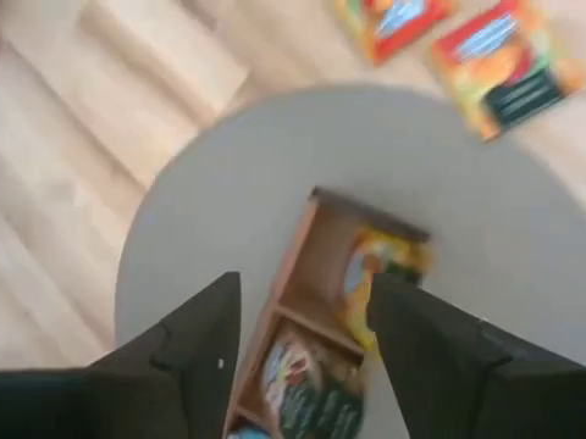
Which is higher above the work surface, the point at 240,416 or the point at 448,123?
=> the point at 240,416
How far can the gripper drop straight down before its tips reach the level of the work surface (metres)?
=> 0.184 m
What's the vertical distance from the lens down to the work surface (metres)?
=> 0.290 m
